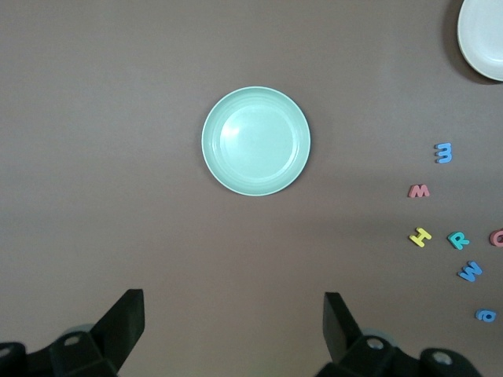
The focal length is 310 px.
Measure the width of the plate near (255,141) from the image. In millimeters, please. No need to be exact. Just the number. 198
